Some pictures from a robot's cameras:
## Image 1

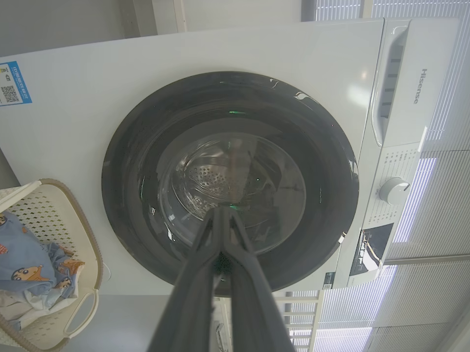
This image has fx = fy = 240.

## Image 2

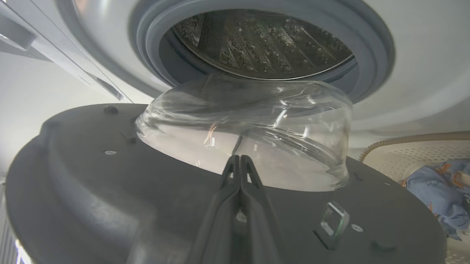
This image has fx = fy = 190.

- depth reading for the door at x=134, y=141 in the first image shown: 15.3 inches
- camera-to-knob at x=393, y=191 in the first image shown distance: 18.0 inches
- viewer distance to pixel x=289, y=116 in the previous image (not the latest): 14.8 inches
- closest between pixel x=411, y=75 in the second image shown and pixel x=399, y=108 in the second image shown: pixel x=411, y=75 in the second image shown
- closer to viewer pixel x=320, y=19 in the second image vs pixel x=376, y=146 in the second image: pixel x=320, y=19 in the second image
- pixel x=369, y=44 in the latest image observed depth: 5.4 inches
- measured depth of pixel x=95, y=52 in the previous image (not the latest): 13.7 inches
